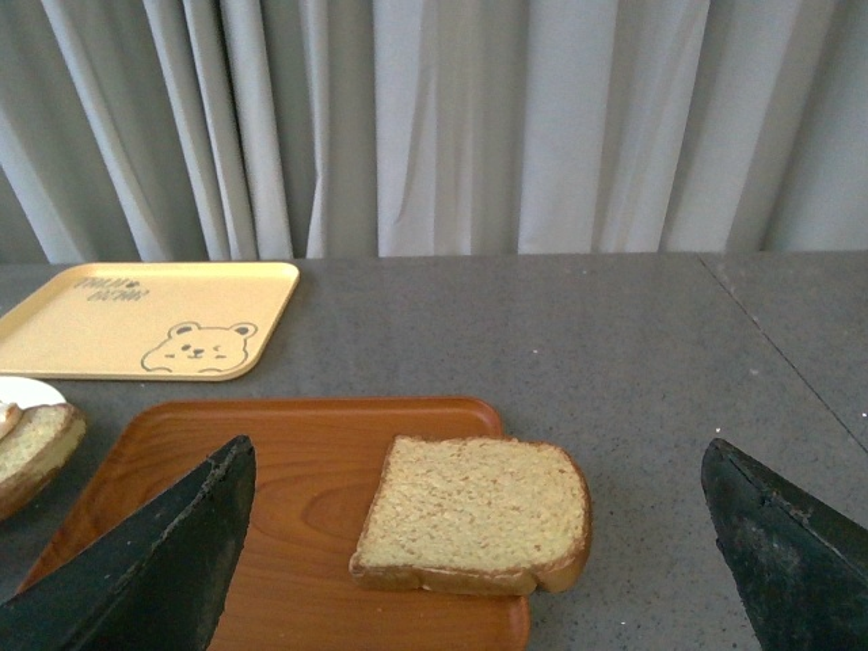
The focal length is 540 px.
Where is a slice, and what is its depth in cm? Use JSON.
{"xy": [475, 513], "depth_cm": 35.0}
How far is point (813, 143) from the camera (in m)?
0.651
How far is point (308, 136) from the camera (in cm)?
63.7
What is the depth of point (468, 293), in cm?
63.7
